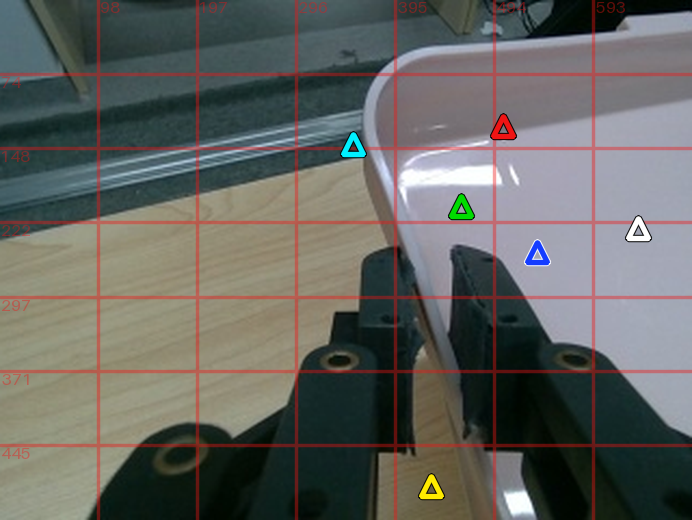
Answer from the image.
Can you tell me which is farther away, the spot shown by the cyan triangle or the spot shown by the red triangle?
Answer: Farther: the spot shown by the cyan triangle
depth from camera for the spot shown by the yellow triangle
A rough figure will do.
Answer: 22 cm.
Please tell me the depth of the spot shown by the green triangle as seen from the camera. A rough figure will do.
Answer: Close to 17 cm.
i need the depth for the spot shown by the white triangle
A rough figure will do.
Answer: The spot shown by the white triangle sits about 17 cm away.
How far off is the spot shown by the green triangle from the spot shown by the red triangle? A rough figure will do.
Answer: The distance is about 4 cm.
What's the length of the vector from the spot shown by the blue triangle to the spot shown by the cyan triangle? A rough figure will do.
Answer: Estimated: 110 cm.
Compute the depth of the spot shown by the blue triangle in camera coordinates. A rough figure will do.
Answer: It's 16 cm away.
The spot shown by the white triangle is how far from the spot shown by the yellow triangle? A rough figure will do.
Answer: Somewhere around 14 cm.
